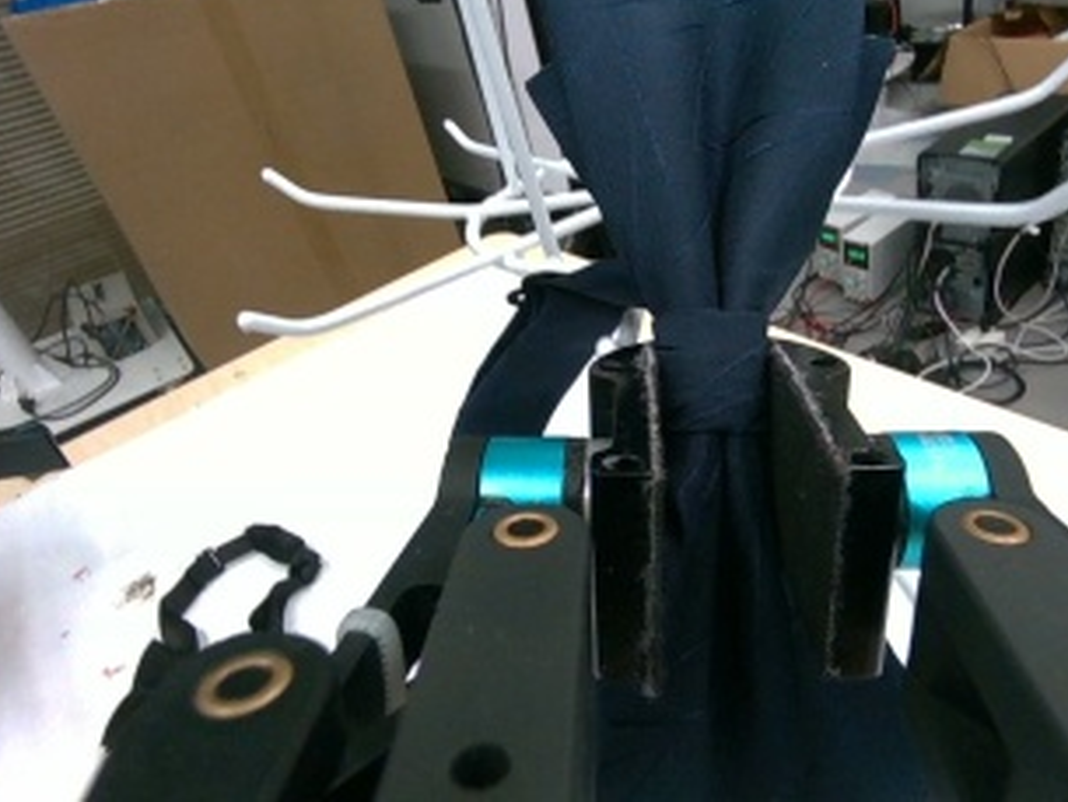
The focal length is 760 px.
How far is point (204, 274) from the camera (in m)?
1.86
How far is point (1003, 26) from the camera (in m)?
2.37
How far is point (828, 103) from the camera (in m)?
0.10
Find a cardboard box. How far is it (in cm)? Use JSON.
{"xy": [215, 75], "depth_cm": 168.5}
